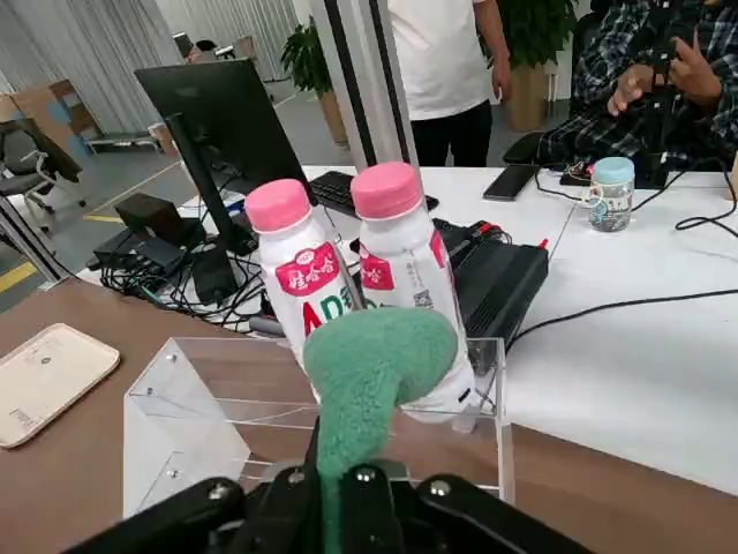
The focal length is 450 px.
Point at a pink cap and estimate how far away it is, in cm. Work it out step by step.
Location: (385, 191)
Edge pixels: (354, 200), (418, 180)
Size in pixels = √((418 - 354)² + (200 - 180)²) = 67 px
Actual size ≈ 3.8 cm
Depth = focal length · actual size / size in pixels = 450 · 3.8 / 67 = 25.5 cm
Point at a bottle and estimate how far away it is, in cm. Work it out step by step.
Location: (406, 266)
Edge pixels: (365, 302), (452, 284)
Size in pixels = √((452 - 365)² + (302 - 284)²) = 89 px
Actual size ≈ 5.7 cm
Depth = focal length · actual size / size in pixels = 450 · 5.7 / 89 = 28.8 cm
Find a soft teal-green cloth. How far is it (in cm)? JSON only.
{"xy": [373, 360], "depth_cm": 14.4}
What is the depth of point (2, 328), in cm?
104.6
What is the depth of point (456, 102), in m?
1.533
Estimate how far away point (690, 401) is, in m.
0.513
